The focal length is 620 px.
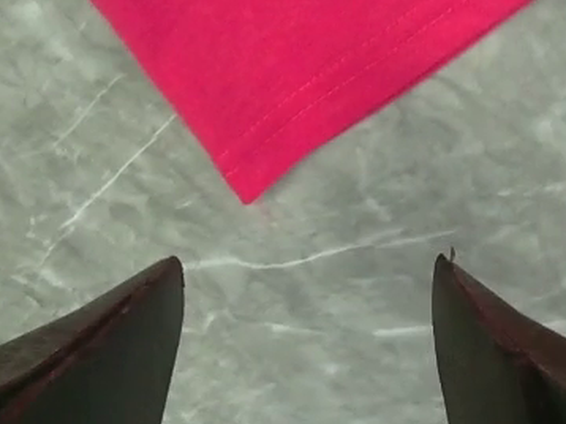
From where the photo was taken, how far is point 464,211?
238 millimetres

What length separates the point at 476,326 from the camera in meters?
0.100

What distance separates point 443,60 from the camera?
0.212 metres

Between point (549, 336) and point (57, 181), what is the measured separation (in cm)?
18.9

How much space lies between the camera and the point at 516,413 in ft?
0.259

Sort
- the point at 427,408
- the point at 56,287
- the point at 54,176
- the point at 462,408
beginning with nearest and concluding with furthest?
the point at 462,408
the point at 54,176
the point at 56,287
the point at 427,408

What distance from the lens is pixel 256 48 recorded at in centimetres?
21.0

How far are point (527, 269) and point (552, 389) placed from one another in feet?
0.630

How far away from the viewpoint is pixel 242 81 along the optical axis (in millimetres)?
215

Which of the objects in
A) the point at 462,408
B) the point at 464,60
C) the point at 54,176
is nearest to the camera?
the point at 462,408

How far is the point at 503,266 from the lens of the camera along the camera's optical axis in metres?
0.249

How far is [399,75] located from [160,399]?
136 millimetres

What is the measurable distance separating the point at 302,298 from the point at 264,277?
0.018 m

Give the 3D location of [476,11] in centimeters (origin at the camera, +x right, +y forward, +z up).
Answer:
(6.5, 20.3, 6.7)

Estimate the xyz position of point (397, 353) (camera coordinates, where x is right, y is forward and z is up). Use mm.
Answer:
(50, 269, -61)

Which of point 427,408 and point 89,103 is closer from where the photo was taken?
point 89,103

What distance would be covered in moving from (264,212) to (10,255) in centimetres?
10.0

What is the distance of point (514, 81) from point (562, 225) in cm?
6.5

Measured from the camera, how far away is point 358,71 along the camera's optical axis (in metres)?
0.213

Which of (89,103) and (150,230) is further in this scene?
(150,230)

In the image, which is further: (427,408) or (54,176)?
(427,408)

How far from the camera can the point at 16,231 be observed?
0.244m

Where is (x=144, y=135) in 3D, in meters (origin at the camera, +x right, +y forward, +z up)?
(-0.049, 0.226, 0.028)
